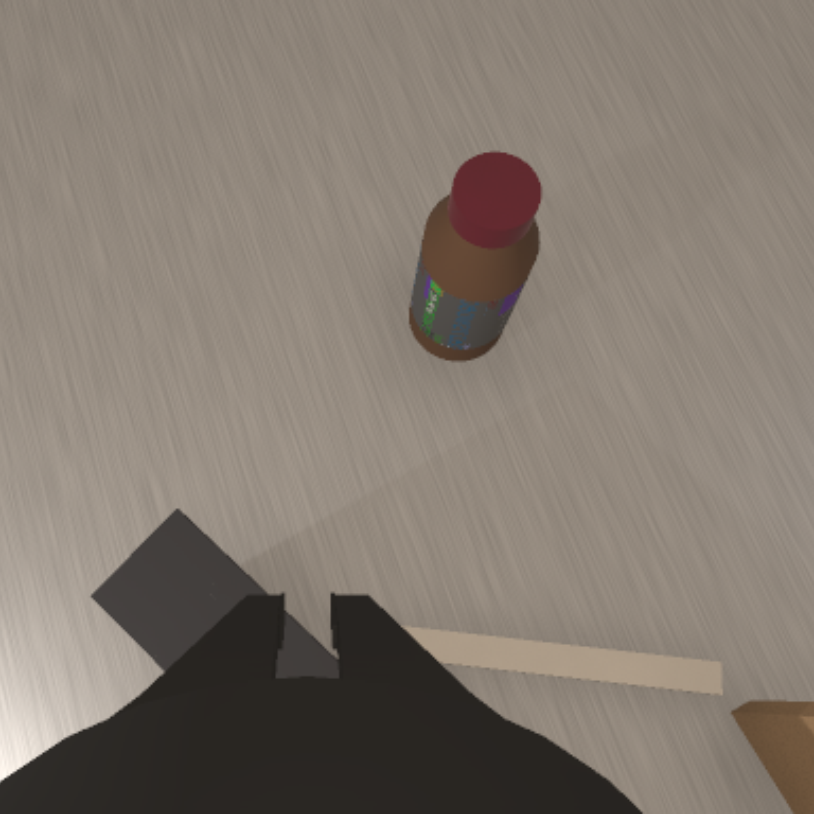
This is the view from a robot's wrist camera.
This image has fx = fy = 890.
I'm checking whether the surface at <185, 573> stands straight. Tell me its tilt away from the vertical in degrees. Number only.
90
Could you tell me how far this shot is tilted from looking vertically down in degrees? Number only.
18
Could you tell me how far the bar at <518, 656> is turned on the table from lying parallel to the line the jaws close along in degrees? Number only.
6
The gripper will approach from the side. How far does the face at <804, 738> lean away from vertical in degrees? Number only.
0
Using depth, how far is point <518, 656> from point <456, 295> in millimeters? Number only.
143
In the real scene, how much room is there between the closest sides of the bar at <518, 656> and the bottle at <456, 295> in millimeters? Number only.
116
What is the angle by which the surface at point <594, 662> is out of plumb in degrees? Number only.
90
